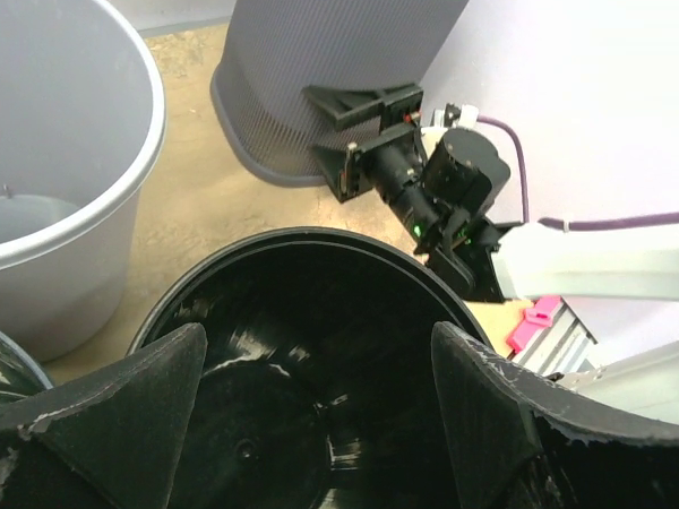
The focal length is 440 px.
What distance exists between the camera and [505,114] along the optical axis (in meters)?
0.672

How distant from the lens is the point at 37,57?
335 millimetres

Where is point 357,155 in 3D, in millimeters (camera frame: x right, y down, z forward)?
(18, -104, 464)

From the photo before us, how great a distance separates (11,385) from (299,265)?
0.586 feet

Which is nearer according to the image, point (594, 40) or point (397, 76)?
point (397, 76)

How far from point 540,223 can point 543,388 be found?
0.355 m

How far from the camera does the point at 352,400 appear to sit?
0.437 m

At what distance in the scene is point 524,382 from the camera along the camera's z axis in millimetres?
90

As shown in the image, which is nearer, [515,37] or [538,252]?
[538,252]

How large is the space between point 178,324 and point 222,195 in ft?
1.142

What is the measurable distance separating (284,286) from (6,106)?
28.0cm

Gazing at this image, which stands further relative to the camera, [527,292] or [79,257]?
[527,292]

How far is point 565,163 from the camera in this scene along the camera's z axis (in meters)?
0.641

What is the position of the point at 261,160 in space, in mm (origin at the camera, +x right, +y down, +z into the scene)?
(-105, -128, 596)

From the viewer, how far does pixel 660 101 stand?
0.531 m

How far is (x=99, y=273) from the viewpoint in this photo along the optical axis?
0.308 meters

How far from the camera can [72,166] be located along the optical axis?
433mm

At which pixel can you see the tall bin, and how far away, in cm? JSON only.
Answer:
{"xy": [336, 62], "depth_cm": 45.9}
